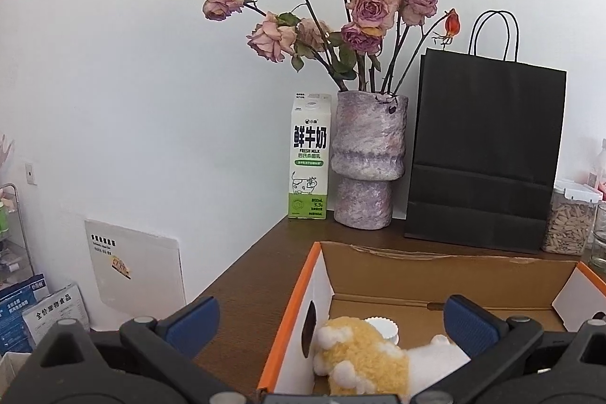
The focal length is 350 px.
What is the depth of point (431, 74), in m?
0.55
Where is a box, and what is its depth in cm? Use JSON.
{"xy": [341, 279], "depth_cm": 40.4}
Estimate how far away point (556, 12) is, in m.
0.53
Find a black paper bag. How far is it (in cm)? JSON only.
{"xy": [489, 117], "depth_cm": 53.9}
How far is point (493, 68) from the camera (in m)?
0.52
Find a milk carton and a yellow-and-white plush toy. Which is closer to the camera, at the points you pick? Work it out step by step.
Milk carton: at (310, 116), depth: about 62.2 cm
Yellow-and-white plush toy: at (359, 363), depth: about 22.7 cm
Comparison: 22.7 < 62.2
Closer: yellow-and-white plush toy
